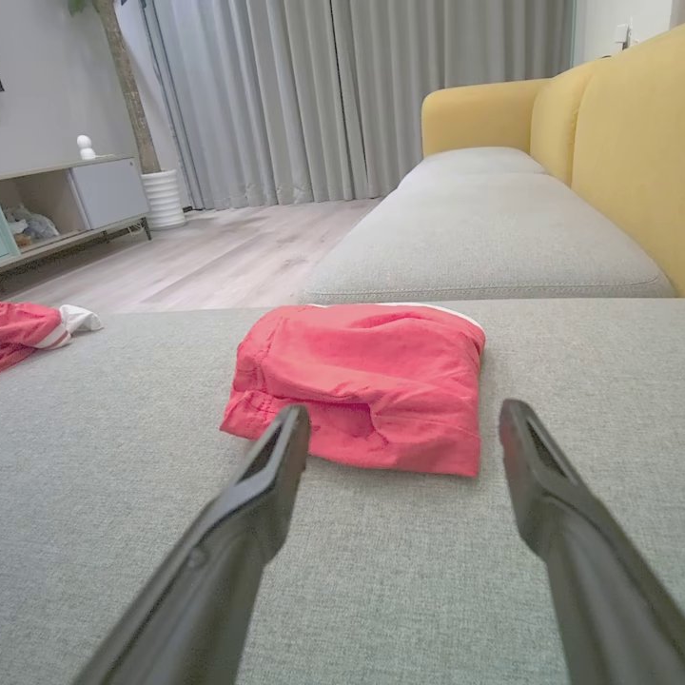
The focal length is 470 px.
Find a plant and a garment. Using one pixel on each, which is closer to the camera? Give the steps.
Plant: pixel (127, 91), depth ≈ 294.9 cm
Garment: pixel (373, 362), depth ≈ 28.0 cm
Depths: 28.0 < 294.9
Answer: garment
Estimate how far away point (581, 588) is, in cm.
6.5
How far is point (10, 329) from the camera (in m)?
0.429
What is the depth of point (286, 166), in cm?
373.6
